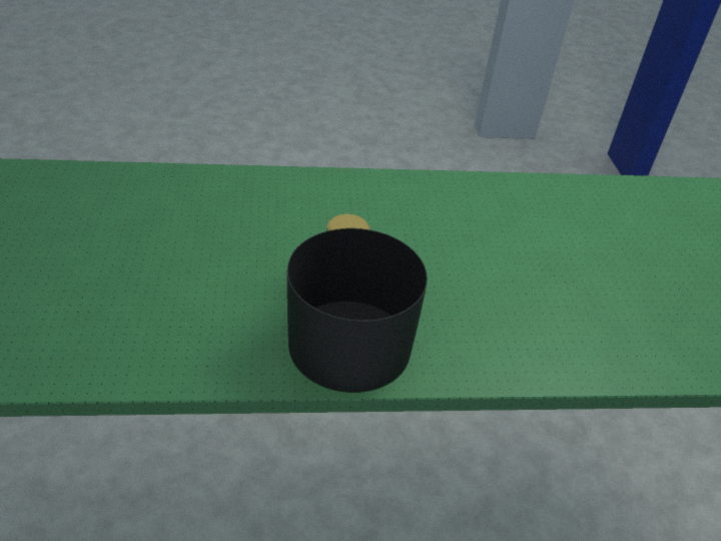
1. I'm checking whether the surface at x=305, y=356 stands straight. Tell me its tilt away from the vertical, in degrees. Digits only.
2
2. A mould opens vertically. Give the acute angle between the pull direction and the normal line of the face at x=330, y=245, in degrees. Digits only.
89
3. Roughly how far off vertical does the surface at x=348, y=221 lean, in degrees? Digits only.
90
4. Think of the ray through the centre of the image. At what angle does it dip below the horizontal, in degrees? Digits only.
41
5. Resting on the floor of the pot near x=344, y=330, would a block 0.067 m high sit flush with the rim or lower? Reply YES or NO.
YES
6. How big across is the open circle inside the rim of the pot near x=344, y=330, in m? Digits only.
0.189
